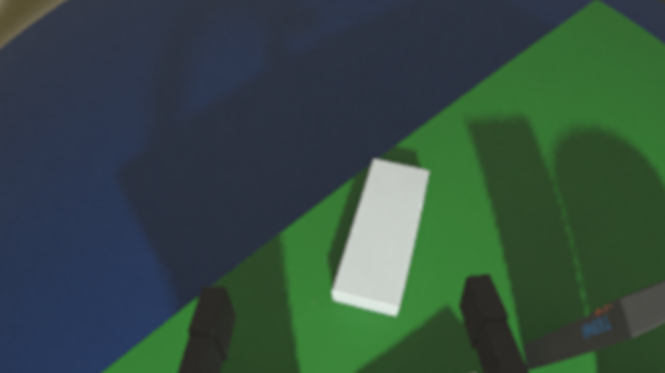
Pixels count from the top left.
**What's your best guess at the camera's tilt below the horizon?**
56°.

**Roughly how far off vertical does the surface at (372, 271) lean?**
90°.

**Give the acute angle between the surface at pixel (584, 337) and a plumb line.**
0°.

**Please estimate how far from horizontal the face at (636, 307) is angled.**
1°.

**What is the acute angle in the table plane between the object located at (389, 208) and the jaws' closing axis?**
71°.

